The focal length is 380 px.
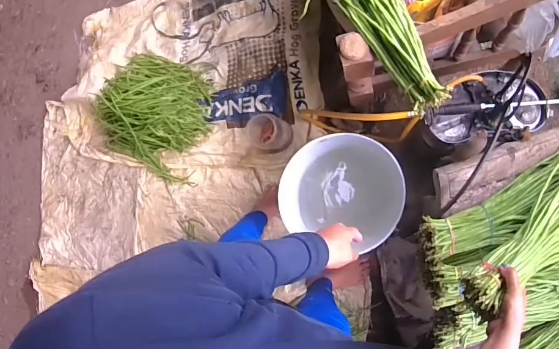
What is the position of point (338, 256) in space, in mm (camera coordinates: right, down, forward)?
(92, 128, 564)

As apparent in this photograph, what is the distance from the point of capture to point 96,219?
151.5 centimetres

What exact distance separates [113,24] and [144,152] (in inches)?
26.90

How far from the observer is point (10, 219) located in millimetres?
1645

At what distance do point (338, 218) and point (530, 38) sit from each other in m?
0.782

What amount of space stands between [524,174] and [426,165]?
323mm

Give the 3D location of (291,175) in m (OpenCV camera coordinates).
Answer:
(0.033, 0.004, 1.027)

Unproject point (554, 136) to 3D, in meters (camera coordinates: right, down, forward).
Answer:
(0.661, -0.054, 0.717)

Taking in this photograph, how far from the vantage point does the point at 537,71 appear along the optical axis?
1.145 m

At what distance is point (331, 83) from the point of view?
134.3 cm

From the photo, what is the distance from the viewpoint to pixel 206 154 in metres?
1.397

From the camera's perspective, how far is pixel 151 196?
1.450 m

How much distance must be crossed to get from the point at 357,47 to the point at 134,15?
1.274 m

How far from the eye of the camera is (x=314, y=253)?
1.738 ft

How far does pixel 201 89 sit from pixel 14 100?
1.186 metres

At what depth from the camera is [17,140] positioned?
1638mm

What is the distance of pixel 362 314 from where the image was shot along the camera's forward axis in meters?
1.275
